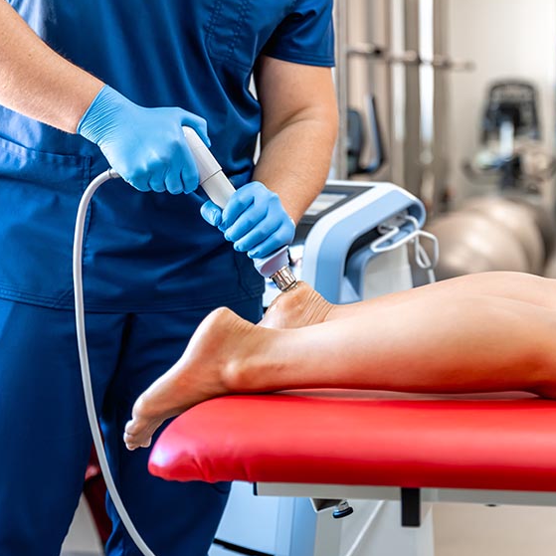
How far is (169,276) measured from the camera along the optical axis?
1363 mm

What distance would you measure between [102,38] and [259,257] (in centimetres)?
38

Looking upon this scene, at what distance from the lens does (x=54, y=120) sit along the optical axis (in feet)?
3.94

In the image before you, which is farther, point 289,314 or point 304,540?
point 304,540

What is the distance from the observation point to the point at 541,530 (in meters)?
2.63

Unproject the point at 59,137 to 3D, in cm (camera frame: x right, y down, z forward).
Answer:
(-30, -19, 130)

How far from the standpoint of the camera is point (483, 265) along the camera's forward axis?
12.8ft

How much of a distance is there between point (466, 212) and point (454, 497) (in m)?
3.93

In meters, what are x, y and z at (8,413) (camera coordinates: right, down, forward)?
(-0.36, 0.18, 1.26)

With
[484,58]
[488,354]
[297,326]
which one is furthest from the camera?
[484,58]

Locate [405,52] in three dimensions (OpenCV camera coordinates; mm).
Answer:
(789, -1399, 5892)

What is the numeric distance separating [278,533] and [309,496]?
0.86m

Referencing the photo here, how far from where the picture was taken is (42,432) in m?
1.29

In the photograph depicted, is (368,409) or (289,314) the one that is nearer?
(368,409)

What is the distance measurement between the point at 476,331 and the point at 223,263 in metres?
0.50

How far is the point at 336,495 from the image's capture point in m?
0.88

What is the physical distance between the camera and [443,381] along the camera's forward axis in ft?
3.36

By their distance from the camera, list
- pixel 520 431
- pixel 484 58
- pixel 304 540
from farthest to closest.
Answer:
pixel 484 58
pixel 304 540
pixel 520 431

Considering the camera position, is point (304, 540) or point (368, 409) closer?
point (368, 409)

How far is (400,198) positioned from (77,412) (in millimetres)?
801

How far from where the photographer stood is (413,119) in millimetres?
6258

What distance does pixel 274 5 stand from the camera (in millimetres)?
1414

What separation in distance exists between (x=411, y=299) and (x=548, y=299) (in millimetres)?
179
